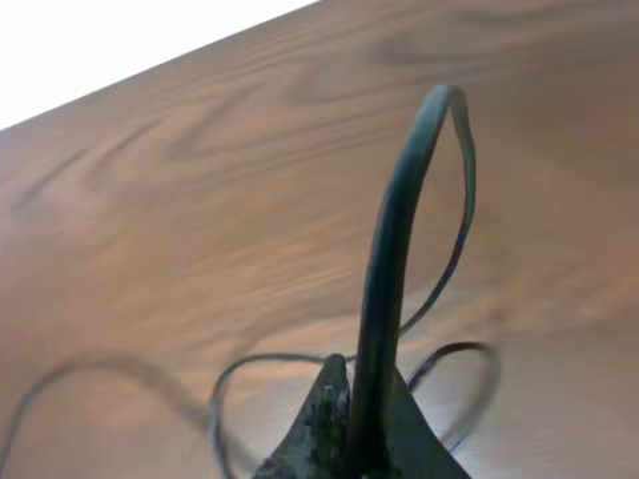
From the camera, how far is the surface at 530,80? 353 mm
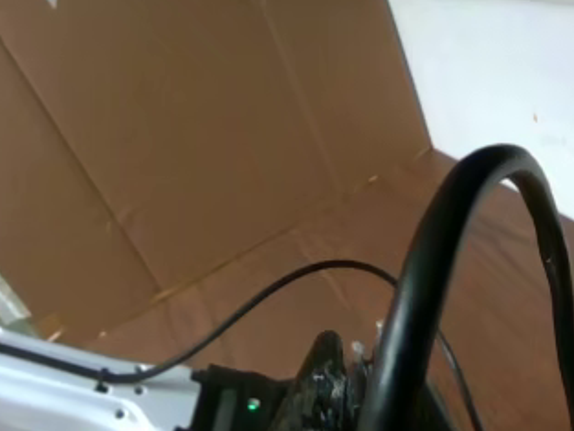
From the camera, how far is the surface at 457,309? 839 mm
